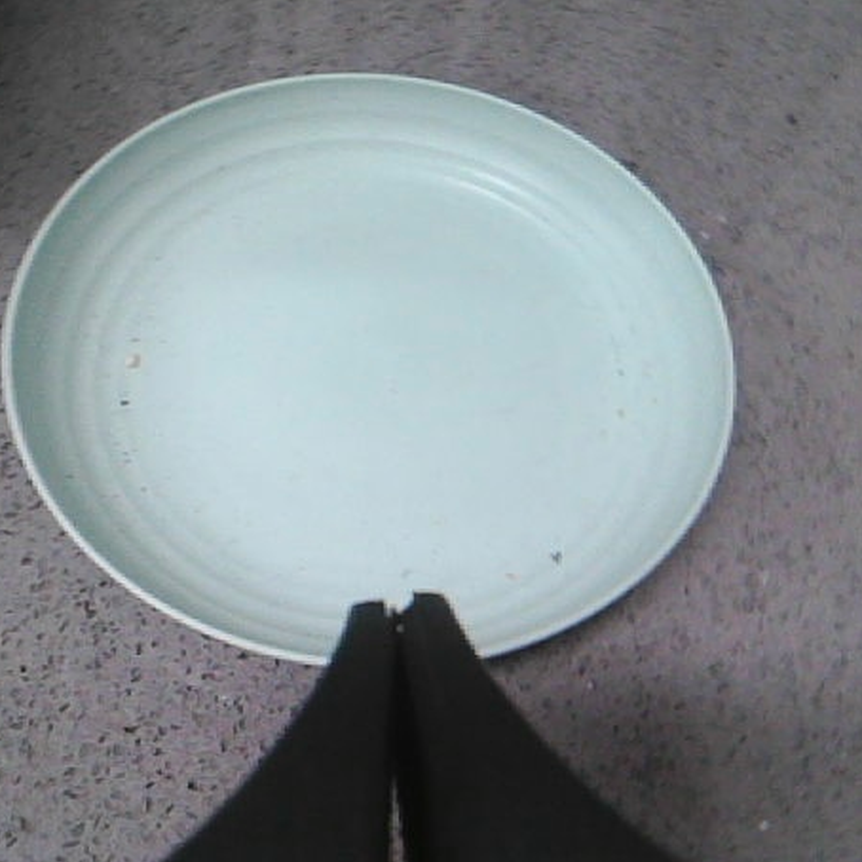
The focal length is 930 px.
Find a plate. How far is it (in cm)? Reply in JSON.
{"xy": [363, 361], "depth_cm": 28.2}
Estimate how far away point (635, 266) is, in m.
0.296
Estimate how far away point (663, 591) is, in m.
0.256
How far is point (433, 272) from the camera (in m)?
0.301
